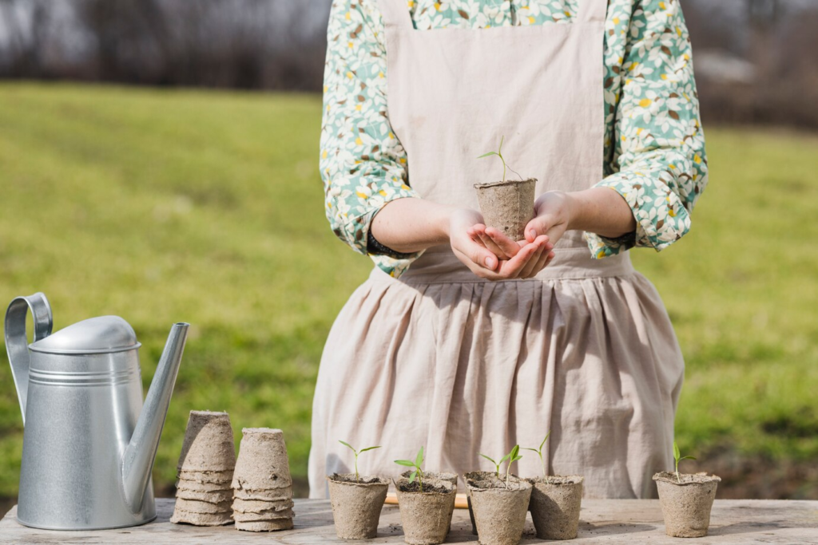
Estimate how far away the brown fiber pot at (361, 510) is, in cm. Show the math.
Opposite edges: (352, 474), (352, 539)
Real size ≈ 8.1 cm
Size in pixels = 539 - 474 = 65 px
Focal length ≈ 2730 px
Depth = focal length · real size / size in pixels = 2730 · 8.1 / 65 = 340.2 cm
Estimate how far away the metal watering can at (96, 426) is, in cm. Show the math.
Opposite edges: (43, 293), (43, 529)
Real size ≈ 29.7 cm
Size in pixels = 529 - 293 = 236 px
Depth = focal length · real size / size in pixels = 2730 · 29.7 / 236 = 343.6 cm
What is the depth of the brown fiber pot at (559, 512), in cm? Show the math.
Opposite edges: (556, 476), (556, 540)
Real size ≈ 7.9 cm
Size in pixels = 540 - 476 = 64 px
Depth = focal length · real size / size in pixels = 2730 · 7.9 / 64 = 337.0 cm
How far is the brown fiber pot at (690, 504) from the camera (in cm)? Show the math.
Opposite edges: (652, 479), (720, 479)
Real size ≈ 8.4 cm
Size in pixels = 720 - 652 = 68 px
Depth = focal length · real size / size in pixels = 2730 · 8.4 / 68 = 337.2 cm
